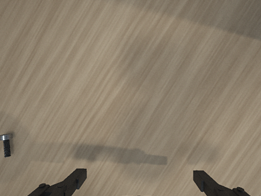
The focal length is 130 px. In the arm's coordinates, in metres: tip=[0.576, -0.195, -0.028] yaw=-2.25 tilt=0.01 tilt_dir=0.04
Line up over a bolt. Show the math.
Bolt: at (6, 143)
Going straight down, the gripper lands at: (139, 162)
Error right in the picture ≈ -0.159 m
Error up in the picture ≈ 0.023 m
Picture right, in the arm's axes = (cos(yaw), sin(yaw)) = (cos(-2.25), sin(-2.25)) = (-0.628, -0.778)
Picture up, in the arm's axes = (-sin(yaw), cos(yaw)) = (0.778, -0.628)
Move = error right × picture right + error up × picture up = -0.159 × (-0.628, -0.778) + 0.023 × (0.778, -0.628) = (0.118, 0.109) m
Target = tip + move = (0.576, -0.195) + (0.118, 0.109) = (0.694, -0.086) m
Distance to move = √(0.118² + 0.109²) = 0.161 m
Already lined up (within 0.02 m)? 0.161 ≥ 0.02, so no
